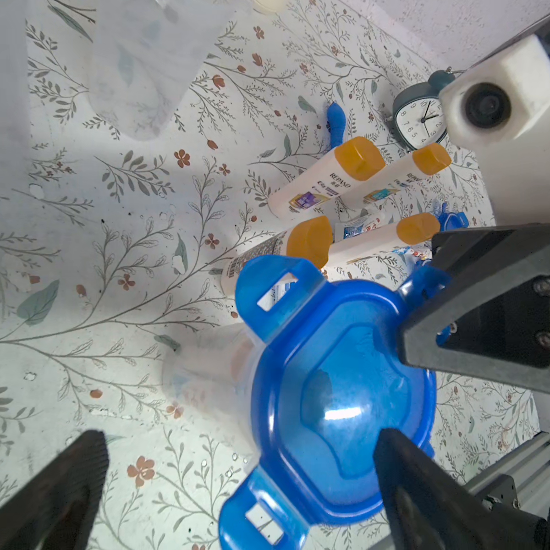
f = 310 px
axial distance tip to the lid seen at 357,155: 20.2 cm
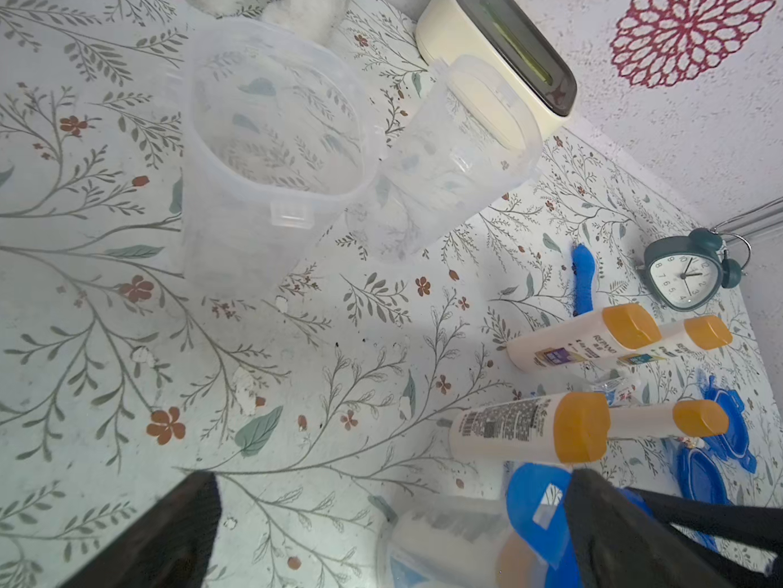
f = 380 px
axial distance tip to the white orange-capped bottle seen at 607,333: 17.6 cm
